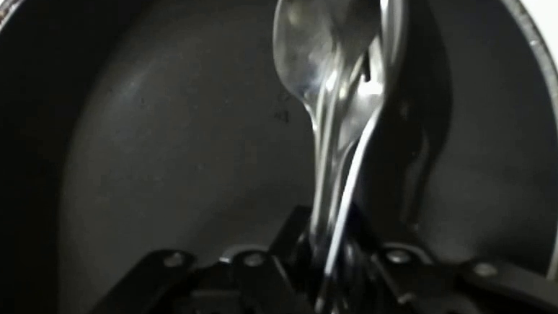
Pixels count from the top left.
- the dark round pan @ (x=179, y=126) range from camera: 19 centimeters
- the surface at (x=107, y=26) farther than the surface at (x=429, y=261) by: 4 centimeters
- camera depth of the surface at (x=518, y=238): 18 centimeters
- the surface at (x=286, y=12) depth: 16 centimeters
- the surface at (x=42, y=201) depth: 18 centimeters
